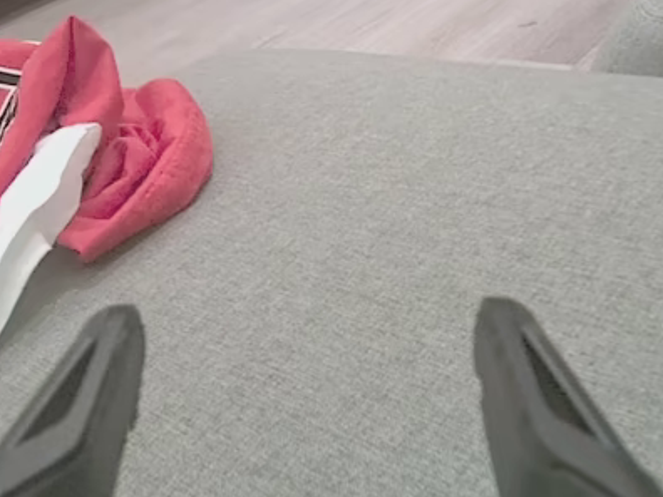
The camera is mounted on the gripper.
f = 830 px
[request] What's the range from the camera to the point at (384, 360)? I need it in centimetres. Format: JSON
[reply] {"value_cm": 23.5}
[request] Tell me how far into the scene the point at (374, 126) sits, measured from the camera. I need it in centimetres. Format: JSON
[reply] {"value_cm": 37.4}
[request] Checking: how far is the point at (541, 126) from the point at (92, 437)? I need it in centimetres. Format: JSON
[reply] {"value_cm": 29.2}
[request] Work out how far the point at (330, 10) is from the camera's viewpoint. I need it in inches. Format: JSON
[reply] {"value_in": 66.7}
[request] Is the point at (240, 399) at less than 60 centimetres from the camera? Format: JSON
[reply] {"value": true}
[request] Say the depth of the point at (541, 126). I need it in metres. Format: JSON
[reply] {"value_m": 0.346}
